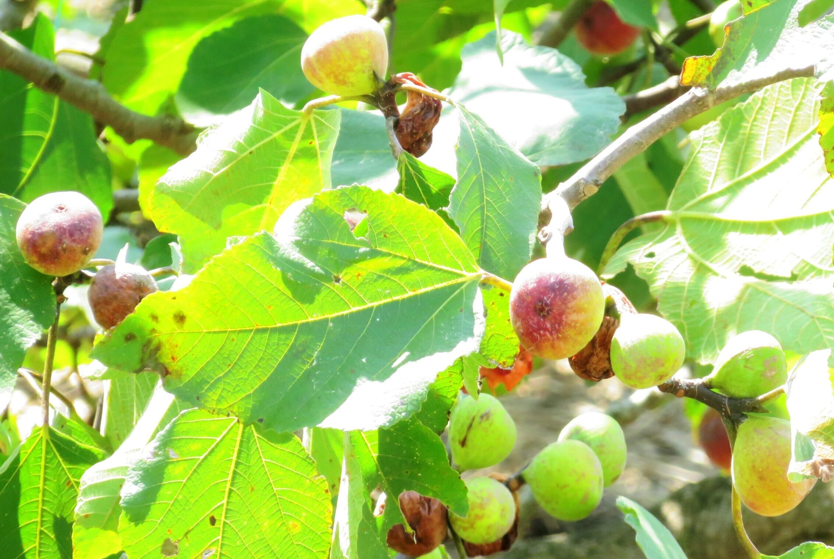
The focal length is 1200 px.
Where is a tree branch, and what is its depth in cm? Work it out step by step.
Location: (655, 132)
Edge pixels: (542, 202), (812, 67)
Span in the image = √((812 - 542)² + (202 - 67)²) = 302 px
True span ≈ 12.7 cm
Depth = focal length · true span / span in the image = 1200 · 12.7 / 302 = 50.5 cm
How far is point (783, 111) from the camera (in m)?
0.536
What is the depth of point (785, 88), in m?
0.532
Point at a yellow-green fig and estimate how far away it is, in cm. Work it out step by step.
Location: (766, 467)
Edge pixels: (754, 415), (776, 516)
Span in the image = √((776 - 754)² + (516 - 415)²) = 103 px
True span ≈ 3.7 cm
Depth = focal length · true span / span in the image = 1200 · 3.7 / 103 = 43.1 cm
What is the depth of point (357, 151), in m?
0.640
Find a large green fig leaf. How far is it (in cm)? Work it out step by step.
Location: (315, 316)
Edge pixels: (101, 359), (478, 280)
Span in the image = √((478 - 101)² + (359 - 280)²) = 385 px
True span ≈ 13.0 cm
Depth = focal length · true span / span in the image = 1200 · 13.0 / 385 = 40.5 cm
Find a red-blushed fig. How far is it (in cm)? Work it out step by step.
Location: (556, 306)
Edge pixels: (546, 358), (565, 256)
Span in the image = √((565 - 546)² + (358 - 256)²) = 104 px
True span ≈ 3.3 cm
Depth = focal length · true span / span in the image = 1200 · 3.3 / 104 = 38.1 cm
